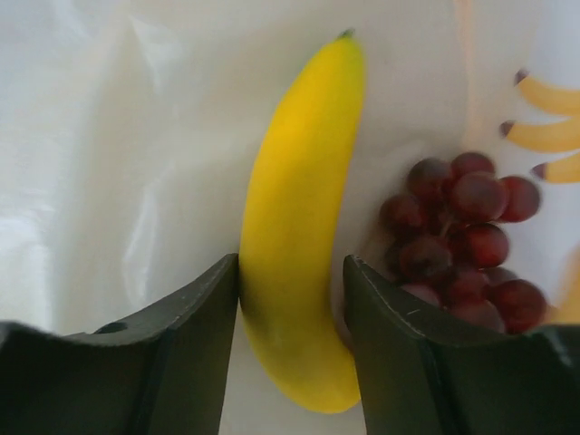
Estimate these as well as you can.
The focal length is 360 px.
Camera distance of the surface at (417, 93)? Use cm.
about 15.8 cm
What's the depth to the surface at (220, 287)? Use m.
about 0.109 m
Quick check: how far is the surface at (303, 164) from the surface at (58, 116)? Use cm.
about 8.7 cm
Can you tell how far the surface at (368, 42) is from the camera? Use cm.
about 14.6 cm
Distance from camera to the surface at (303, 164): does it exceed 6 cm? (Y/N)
Y
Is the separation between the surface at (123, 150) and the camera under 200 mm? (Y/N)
Y
